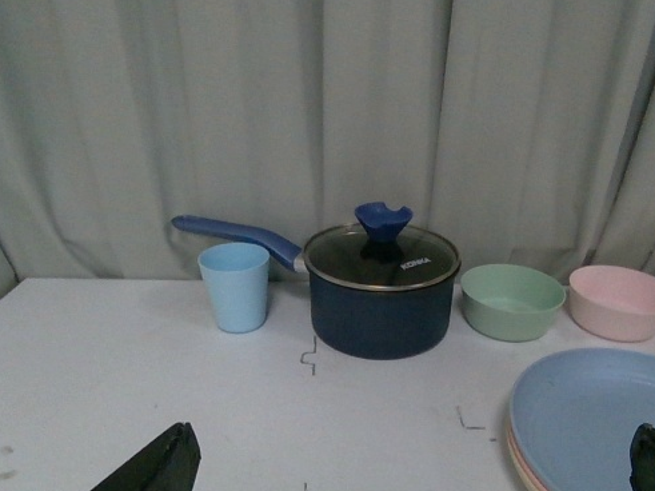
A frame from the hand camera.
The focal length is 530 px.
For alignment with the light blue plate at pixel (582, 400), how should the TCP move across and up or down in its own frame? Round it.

20 cm to the right, 24 cm down

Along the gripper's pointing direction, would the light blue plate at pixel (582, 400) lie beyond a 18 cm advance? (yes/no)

yes

